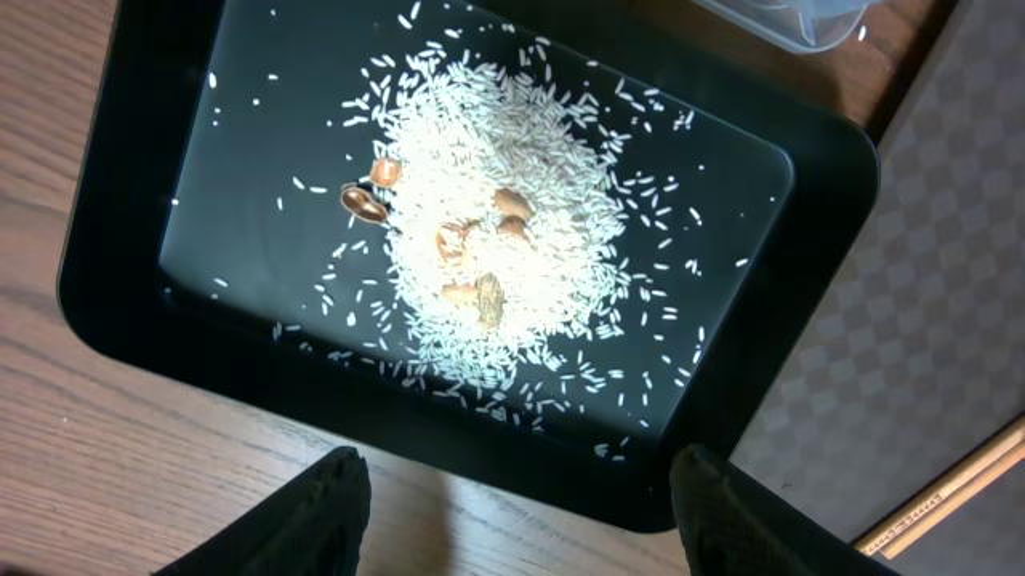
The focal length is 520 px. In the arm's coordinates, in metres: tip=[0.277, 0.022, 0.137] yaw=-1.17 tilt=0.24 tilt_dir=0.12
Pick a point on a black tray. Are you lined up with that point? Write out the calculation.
Black tray: at (791, 175)
Spot straight below the gripper: (494, 293)
Offset right in the image ≈ 0.131 m
Offset up in the image ≈ 0.053 m
Image right, in the arm's axes = (cos(yaw), sin(yaw)) = (cos(-1.17), sin(-1.17)) = (0.390, -0.921)
Image up, in the arm's axes = (-sin(yaw), cos(yaw)) = (0.921, 0.390)
Move = offset right × image right + offset up × image up = 0.131 × (0.390, -0.921) + 0.053 × (0.921, 0.390) = (0.100, -0.100) m
New position = tip + move = (0.277, 0.022) + (0.100, -0.100) = (0.377, -0.078) m
Length of the move = √(0.100² + (-0.100)²) = 0.141 m
Lined up (within 0.02 m)? 0.141 ≥ 0.02, so no
